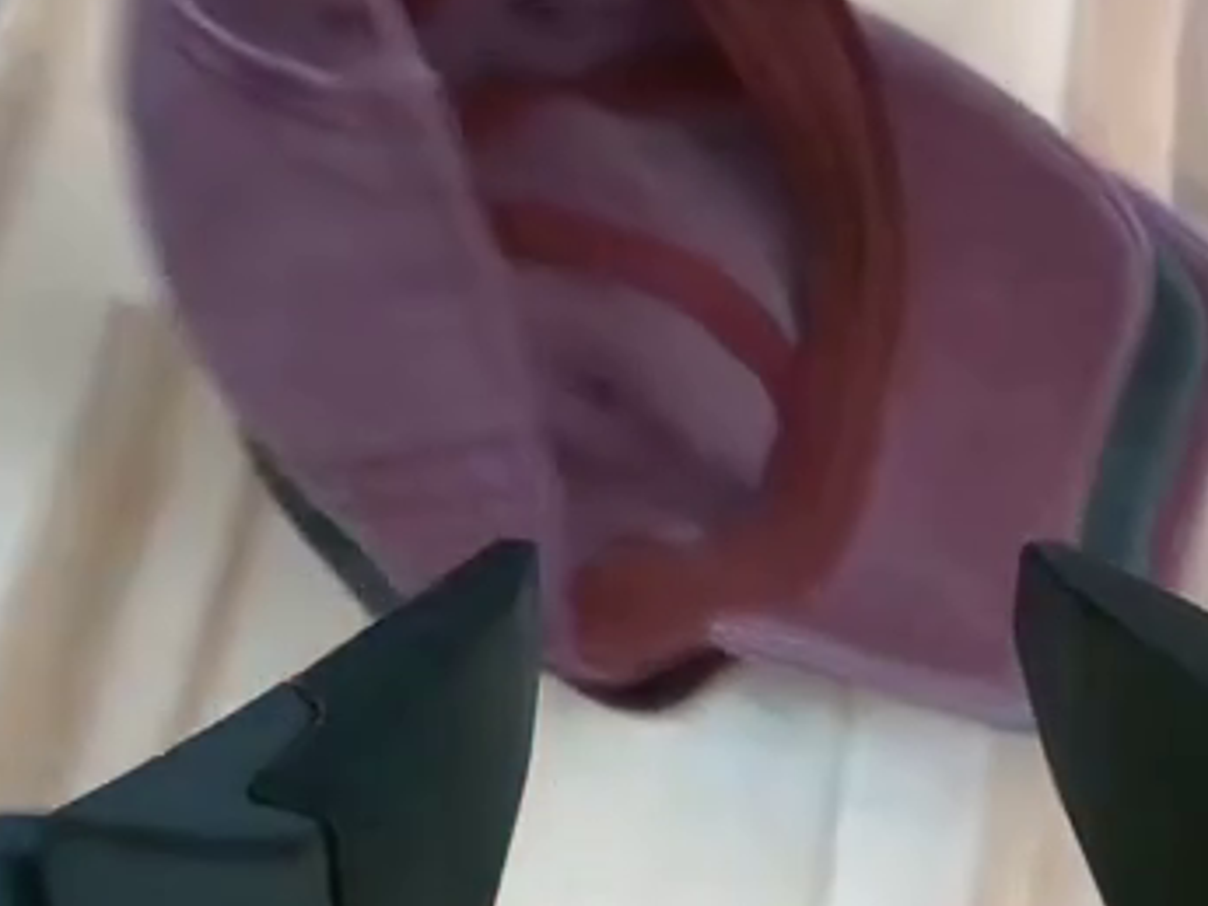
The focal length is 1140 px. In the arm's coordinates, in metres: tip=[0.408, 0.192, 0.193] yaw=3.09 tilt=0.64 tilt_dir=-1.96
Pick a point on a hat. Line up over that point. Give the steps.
Hat: pixel (639, 309)
Going straight down, the gripper lands at: (588, 616)
Gap right in the image ≈ 0.016 m
Gap up in the image ≈ 0.072 m
Image right, in the arm's axes = (cos(yaw), sin(yaw)) = (cos(3.09), sin(3.09)) = (-0.999, 0.052)
Image up, in the arm's axes = (-sin(yaw), cos(yaw)) = (-0.052, -0.999)
Move = gap right * image right + gap up * image up = 0.016 * (-0.999, 0.052) + 0.072 * (-0.052, -0.999) = (-0.020, -0.071) m
Target = tip + move = (0.408, 0.192) + (-0.020, -0.071) = (0.388, 0.121) m
Length of the move = sqrt((-0.020)^2 + (-0.071)^2) = 0.074 m
Already lined up (within 0.02 m)? 0.074 >= 0.02, so no
